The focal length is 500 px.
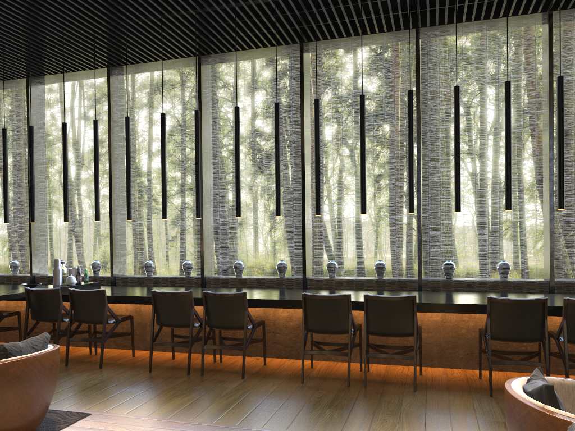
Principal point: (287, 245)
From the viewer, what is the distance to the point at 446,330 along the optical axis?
16.5 ft

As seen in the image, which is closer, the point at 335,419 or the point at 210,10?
the point at 335,419

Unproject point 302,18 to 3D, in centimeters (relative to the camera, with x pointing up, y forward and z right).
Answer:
(269, 589, 18)

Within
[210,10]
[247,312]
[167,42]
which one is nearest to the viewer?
[247,312]

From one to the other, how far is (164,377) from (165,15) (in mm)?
4140

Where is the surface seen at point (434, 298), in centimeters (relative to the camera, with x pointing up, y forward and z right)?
(-55, 506, 150)

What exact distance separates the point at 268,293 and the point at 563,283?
3467 mm

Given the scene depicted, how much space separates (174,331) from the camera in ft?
19.3

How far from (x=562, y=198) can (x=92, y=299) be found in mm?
4823

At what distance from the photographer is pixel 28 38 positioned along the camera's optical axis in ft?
21.0

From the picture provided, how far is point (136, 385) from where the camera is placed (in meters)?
4.55

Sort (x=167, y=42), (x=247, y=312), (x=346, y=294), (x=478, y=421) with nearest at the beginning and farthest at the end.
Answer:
(x=478, y=421), (x=346, y=294), (x=247, y=312), (x=167, y=42)

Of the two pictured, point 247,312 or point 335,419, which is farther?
point 247,312

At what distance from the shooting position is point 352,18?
6054 millimetres

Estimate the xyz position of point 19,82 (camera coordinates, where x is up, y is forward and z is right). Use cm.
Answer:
(261, 801, -432)

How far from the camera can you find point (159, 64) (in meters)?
7.30

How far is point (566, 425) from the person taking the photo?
2.02 meters

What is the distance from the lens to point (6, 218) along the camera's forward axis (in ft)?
21.6

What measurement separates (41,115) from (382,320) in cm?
648

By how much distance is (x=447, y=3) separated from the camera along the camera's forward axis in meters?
5.54

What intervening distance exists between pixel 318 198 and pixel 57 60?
4598 mm

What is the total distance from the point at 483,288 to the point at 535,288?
0.58 metres

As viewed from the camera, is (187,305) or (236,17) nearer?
(187,305)
